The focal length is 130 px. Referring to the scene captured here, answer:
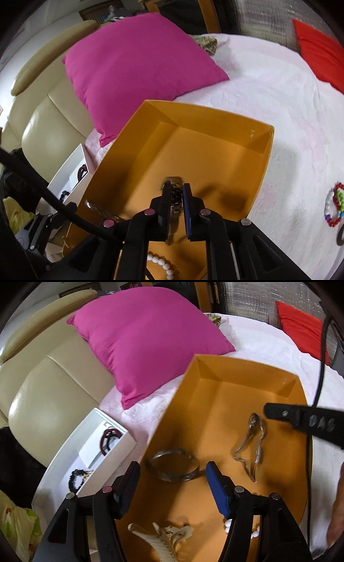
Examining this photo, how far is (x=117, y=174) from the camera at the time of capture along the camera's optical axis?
0.700ft

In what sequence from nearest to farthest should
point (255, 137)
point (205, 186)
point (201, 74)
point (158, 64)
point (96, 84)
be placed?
1. point (255, 137)
2. point (205, 186)
3. point (96, 84)
4. point (158, 64)
5. point (201, 74)

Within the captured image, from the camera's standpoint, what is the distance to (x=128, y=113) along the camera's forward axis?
264 millimetres

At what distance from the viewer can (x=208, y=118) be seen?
168mm

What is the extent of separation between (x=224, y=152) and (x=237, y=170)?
0.112 ft

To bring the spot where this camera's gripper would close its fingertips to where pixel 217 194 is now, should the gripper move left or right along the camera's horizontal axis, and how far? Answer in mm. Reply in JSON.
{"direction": "right", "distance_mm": 55}

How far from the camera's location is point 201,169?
18.4 cm

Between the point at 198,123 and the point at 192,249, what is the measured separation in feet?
0.580

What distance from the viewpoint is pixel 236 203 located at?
0.143 m

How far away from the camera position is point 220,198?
6.07 inches

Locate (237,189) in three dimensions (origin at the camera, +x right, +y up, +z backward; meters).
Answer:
(0.082, -0.048, -0.151)

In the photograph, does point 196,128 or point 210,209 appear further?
point 196,128

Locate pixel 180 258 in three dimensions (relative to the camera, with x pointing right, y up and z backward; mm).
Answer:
(9, -138, -130)

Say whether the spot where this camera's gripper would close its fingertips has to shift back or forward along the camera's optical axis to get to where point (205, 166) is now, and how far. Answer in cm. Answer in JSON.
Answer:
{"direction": "forward", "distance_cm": 5.4}

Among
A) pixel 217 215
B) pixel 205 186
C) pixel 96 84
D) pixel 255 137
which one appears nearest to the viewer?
pixel 217 215

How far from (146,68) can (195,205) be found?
0.272m

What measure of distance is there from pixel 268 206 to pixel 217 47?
48.4 cm

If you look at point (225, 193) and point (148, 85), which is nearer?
point (225, 193)

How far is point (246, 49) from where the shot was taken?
29.5 centimetres

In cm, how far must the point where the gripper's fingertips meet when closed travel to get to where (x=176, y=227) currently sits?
6.8

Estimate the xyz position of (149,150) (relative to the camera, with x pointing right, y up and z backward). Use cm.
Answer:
(-4.5, 0.3, -23.6)

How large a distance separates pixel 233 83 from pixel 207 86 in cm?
7.3

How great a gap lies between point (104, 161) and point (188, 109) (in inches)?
5.89

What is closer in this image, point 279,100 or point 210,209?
point 210,209

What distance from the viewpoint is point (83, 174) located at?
0.249 meters

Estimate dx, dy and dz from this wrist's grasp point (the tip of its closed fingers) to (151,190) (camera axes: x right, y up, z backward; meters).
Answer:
(-0.036, -0.023, -0.064)

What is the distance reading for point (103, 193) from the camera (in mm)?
199
